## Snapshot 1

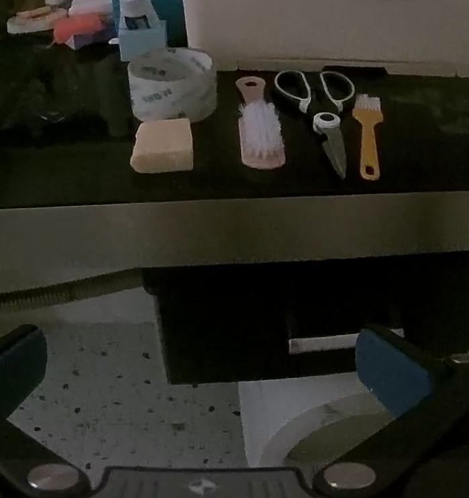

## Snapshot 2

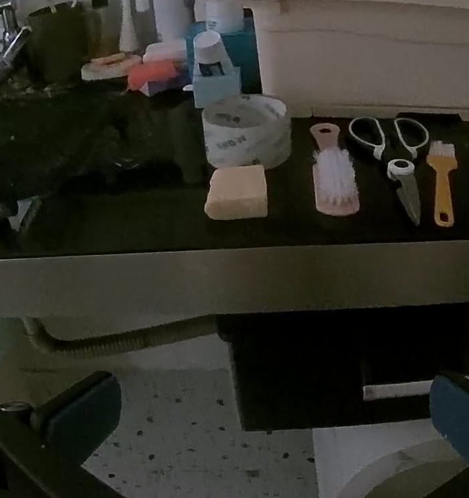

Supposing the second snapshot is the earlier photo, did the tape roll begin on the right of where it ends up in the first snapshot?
yes
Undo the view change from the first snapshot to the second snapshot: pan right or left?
right
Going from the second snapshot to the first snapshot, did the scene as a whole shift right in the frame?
no
